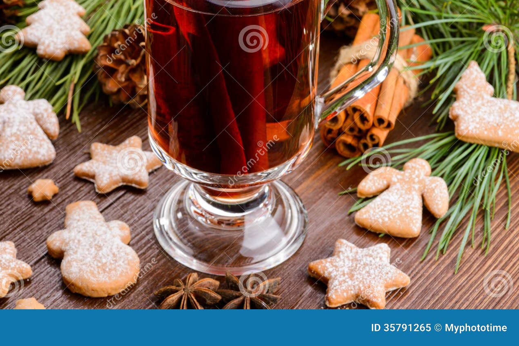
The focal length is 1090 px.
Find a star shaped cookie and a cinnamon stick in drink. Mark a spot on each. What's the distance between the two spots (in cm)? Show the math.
Star shaped cookie: at (358, 275), depth ≈ 44.6 cm
Cinnamon stick in drink: at (245, 67), depth ≈ 41.2 cm
Difference in the image plane ≈ 9.6 cm
Depth difference = 44.6 − 41.2 = 3.4 cm
Straight-line distance = √(difference in the image plane² + depth difference²) = √(9.6² + 3.4²) = 10.2 cm
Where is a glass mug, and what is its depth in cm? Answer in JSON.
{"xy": [240, 76], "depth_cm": 41.3}
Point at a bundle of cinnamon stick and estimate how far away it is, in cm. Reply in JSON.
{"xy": [380, 98], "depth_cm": 51.6}
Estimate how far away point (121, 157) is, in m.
0.507
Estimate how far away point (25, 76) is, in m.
0.560
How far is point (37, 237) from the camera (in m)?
0.476
